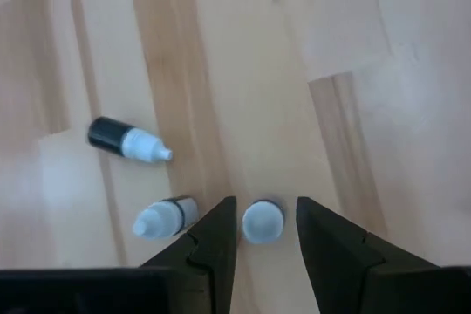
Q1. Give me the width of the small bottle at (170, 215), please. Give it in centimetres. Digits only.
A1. 1.7

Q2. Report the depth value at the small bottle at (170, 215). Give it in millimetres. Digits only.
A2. 133

